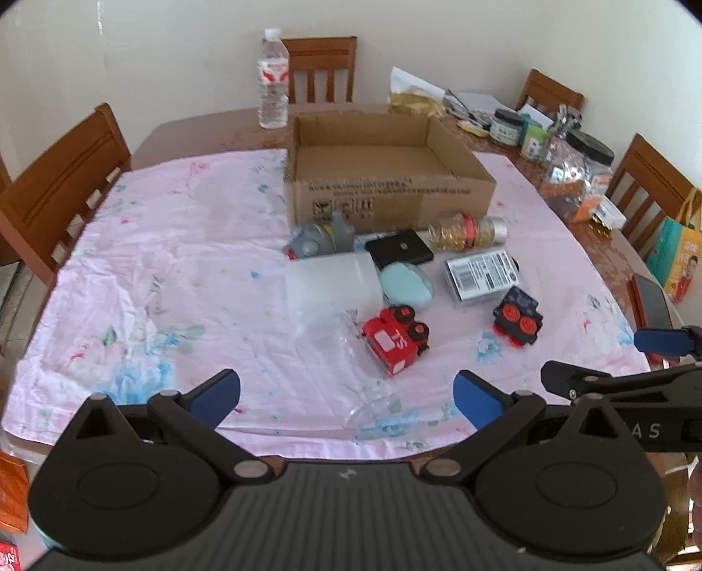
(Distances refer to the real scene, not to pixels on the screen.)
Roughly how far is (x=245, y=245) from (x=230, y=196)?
115 millimetres

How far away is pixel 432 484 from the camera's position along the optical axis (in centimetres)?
5.5

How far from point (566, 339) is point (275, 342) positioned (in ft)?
1.011

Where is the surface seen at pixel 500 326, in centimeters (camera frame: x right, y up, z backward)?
(15.3, -3.1, -30.3)

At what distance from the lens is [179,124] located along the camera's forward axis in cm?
65.9

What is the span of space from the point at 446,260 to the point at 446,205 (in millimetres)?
66

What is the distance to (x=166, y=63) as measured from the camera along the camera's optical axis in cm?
96.9

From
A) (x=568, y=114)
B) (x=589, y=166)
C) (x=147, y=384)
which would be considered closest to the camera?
(x=147, y=384)

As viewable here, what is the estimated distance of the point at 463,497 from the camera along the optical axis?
49 mm

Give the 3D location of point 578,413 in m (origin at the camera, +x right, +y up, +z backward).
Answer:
(0.065, -0.033, -0.071)

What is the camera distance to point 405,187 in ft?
1.136

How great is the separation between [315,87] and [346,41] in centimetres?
25.2

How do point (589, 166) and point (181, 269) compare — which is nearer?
point (181, 269)

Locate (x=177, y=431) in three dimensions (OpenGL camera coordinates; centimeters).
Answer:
(-4.3, -3.5, -7.0)

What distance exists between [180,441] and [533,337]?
1.003 ft

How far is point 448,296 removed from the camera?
0.336m

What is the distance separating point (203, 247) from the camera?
36.2 centimetres

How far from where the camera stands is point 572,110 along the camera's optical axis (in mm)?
483

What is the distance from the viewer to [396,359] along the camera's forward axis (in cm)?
25.7

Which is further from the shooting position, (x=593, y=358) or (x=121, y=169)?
(x=121, y=169)

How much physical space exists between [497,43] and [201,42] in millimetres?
1348

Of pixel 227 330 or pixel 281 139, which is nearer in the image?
pixel 227 330

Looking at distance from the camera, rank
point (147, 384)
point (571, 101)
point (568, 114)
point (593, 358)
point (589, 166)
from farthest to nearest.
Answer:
point (571, 101) → point (568, 114) → point (589, 166) → point (593, 358) → point (147, 384)
